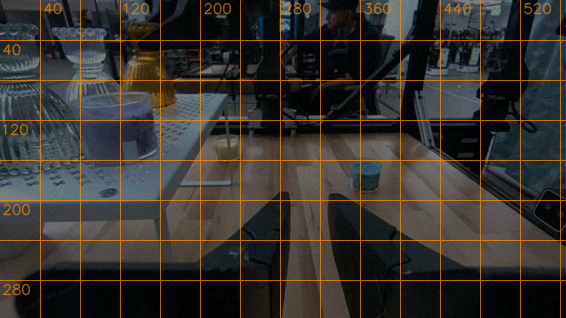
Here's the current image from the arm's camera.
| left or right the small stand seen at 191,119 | left |
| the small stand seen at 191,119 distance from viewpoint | 12 in |
